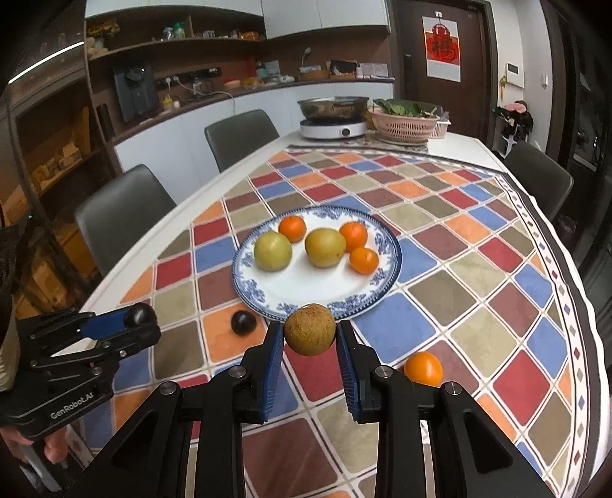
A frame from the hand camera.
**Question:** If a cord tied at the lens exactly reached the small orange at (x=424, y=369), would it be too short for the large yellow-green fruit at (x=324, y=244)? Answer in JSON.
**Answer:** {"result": "yes"}

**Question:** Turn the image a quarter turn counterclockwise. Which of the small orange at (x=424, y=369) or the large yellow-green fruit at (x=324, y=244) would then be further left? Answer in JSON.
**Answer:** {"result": "the large yellow-green fruit"}

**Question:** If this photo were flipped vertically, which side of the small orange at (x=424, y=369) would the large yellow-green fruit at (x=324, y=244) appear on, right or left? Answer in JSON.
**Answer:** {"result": "left"}

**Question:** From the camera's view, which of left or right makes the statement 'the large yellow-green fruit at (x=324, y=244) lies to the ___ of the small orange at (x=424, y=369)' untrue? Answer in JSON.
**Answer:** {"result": "right"}

